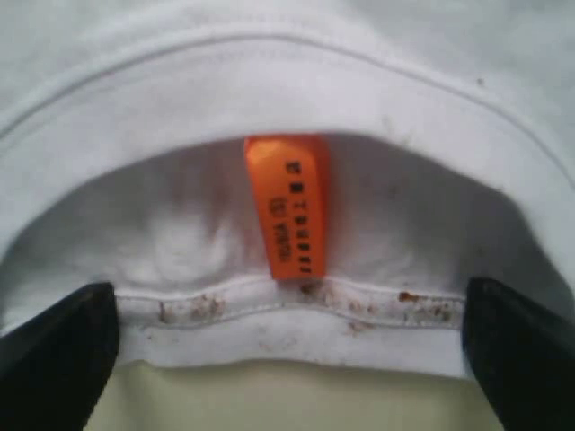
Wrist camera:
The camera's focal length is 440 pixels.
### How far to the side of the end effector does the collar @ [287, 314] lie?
0.1 centimeters to the left

